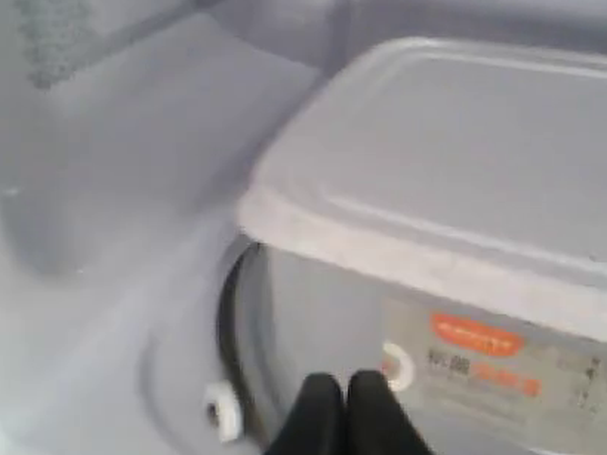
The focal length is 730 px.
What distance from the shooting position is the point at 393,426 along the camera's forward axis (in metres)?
0.097

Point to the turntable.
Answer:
(231, 334)

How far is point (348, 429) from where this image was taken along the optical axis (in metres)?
0.098

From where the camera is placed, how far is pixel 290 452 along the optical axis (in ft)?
0.296

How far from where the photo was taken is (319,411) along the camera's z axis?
101 mm
